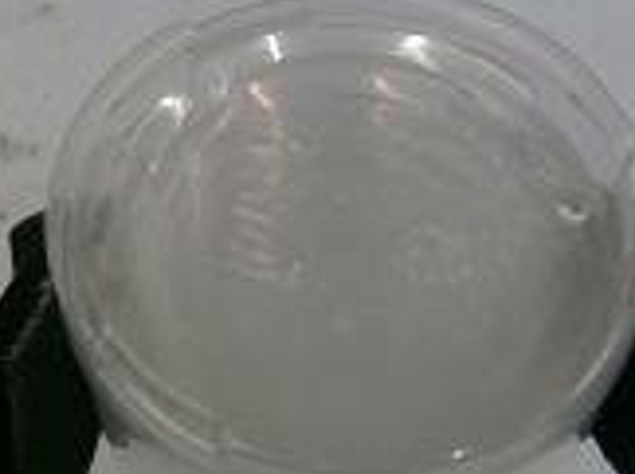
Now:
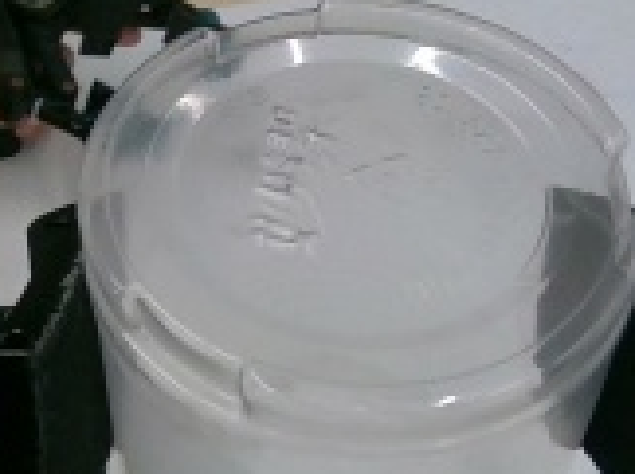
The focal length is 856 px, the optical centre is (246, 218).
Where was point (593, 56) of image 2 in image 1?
out of view
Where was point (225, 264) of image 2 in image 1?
moved
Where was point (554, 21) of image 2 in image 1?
out of view
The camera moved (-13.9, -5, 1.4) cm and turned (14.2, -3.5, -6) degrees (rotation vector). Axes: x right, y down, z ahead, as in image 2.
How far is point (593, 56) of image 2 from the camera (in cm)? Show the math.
Same point in image 1: out of view, so can't triangulate
Estimated depth ≈ 52.6 cm
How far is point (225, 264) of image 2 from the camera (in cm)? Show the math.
Same point in image 1: it moved, so can't triangulate
Estimated depth ≈ 7.7 cm
